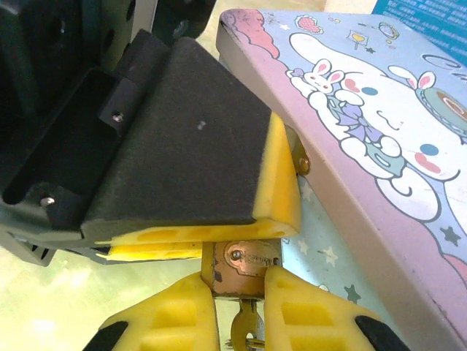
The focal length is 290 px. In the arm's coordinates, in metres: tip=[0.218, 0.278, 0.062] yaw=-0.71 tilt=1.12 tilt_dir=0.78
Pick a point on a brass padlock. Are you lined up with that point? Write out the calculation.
Brass padlock: pixel (243, 262)
Spot straight below the gripper: (240, 287)
Error right in the image: about -0.002 m
Error up in the image: about 0.004 m
Image right, in the arm's axes = (cos(yaw), sin(yaw)) = (cos(-0.71), sin(-0.71)) = (0.758, -0.652)
Image up, in the arm's axes = (-sin(yaw), cos(yaw)) = (0.652, 0.758)
Move = error right * image right + error up * image up = -0.002 * (0.758, -0.652) + 0.004 * (0.652, 0.758) = (0.001, 0.004) m
Goal = tip + move = (0.218, 0.278) + (0.001, 0.004) = (0.219, 0.282) m
Length of the move = sqrt(0.001^2 + 0.004^2) = 0.004 m
Lined up (within 0.02 m)? 0.004 < 0.02, so yes
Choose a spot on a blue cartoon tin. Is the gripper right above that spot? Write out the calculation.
Blue cartoon tin: pixel (379, 146)
Spot straight below the gripper: (240, 287)
Error right in the image: about 0.051 m
Error up in the image: about 0.048 m
Image right, in the arm's axes = (cos(yaw), sin(yaw)) = (cos(-0.71), sin(-0.71)) = (0.758, -0.652)
Image up, in the arm's axes = (-sin(yaw), cos(yaw)) = (0.652, 0.758)
Move = error right * image right + error up * image up = 0.051 * (0.758, -0.652) + 0.048 * (0.652, 0.758) = (0.070, 0.003) m
Goal = tip + move = (0.218, 0.278) + (0.070, 0.003) = (0.288, 0.281) m
Length of the move = sqrt(0.070^2 + 0.003^2) = 0.070 m
Lined up (within 0.02 m)? 0.070 >= 0.02, so no
